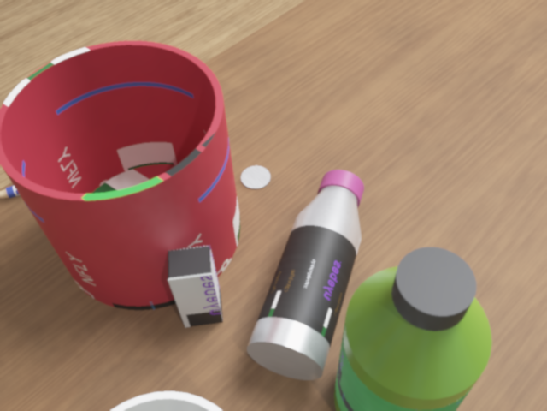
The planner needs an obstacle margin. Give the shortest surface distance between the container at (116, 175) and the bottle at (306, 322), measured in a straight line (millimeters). 37
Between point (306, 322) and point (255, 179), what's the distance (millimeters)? 148
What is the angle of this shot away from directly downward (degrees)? 37
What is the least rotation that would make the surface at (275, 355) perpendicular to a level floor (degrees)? 0
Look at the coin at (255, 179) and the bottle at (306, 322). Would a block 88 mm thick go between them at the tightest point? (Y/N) N
